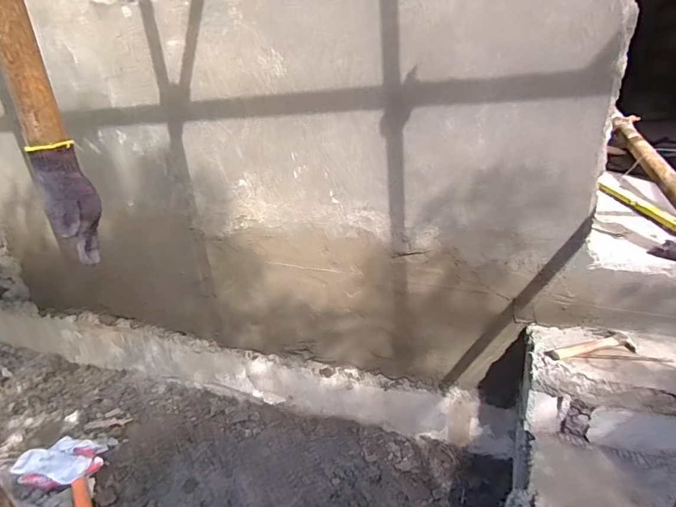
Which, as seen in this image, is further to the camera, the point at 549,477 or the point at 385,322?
the point at 385,322

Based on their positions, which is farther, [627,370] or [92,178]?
[92,178]

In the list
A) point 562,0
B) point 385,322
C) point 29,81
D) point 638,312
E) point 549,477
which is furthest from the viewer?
point 385,322

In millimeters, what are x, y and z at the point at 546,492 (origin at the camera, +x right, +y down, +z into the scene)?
(562, 643, 1158)

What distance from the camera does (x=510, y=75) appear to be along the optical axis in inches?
46.70

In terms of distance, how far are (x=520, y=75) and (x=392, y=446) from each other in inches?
57.02

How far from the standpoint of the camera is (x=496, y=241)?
1.39m

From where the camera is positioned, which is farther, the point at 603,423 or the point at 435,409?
the point at 435,409

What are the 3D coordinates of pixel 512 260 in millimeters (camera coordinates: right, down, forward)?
(563, 24, 1387)

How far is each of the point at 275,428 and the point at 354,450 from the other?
0.38 meters

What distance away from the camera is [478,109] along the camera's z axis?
124.2cm

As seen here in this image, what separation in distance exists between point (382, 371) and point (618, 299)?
875 mm

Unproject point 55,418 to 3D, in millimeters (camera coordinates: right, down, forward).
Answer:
(-1347, 789, 2055)

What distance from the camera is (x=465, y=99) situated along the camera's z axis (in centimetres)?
124.6

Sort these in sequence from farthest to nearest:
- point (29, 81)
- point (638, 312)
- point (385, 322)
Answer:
point (385, 322)
point (638, 312)
point (29, 81)

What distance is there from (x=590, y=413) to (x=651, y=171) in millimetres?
694

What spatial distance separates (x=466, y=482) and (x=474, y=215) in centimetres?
100.7

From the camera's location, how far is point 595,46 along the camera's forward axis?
3.567ft

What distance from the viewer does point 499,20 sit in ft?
3.76

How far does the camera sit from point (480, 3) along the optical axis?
1144 mm

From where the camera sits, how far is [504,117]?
1.23 m

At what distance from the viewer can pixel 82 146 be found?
1725 millimetres

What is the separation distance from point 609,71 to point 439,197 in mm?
550
